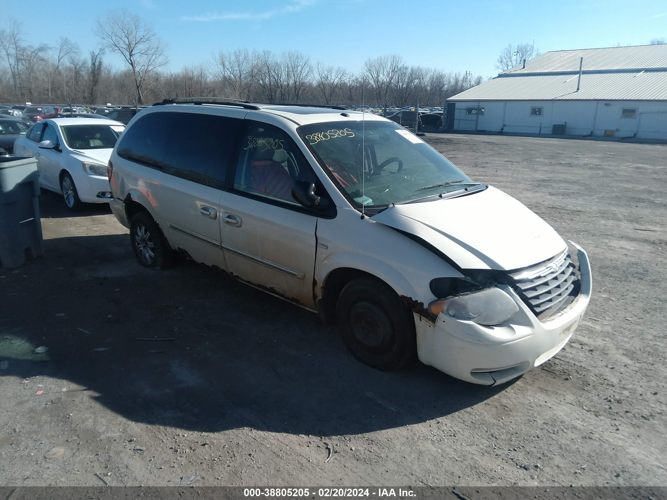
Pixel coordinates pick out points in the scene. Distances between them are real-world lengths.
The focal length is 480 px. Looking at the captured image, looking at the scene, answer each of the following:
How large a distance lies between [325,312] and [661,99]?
43305 millimetres

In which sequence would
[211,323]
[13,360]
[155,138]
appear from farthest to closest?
[155,138] → [211,323] → [13,360]

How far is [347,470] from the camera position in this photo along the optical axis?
2.93m

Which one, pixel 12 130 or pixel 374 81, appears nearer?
pixel 12 130

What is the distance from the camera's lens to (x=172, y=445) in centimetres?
313

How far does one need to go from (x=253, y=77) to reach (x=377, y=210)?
43754 millimetres

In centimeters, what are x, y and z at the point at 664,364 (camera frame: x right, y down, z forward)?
(278, 96, 407)

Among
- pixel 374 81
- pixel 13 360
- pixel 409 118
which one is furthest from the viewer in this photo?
pixel 374 81

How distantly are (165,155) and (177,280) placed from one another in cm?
153

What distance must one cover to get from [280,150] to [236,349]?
1.88 m

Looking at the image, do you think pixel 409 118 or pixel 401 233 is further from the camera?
pixel 409 118

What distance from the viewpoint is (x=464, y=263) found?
134 inches

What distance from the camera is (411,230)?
3.62 m

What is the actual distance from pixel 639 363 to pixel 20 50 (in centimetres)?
8046

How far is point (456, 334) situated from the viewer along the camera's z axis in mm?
3324

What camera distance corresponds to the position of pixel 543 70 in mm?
52344

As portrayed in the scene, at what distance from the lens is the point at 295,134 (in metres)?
4.39

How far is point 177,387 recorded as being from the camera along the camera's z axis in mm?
3762

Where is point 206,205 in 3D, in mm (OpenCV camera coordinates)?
(-1320, -459, 5031)

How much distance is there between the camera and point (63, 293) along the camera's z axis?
221 inches

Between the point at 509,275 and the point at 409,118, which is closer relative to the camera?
the point at 509,275

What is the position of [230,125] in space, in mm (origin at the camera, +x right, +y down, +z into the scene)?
(-1067, -1291, 5023)

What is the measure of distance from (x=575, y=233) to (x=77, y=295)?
757 cm
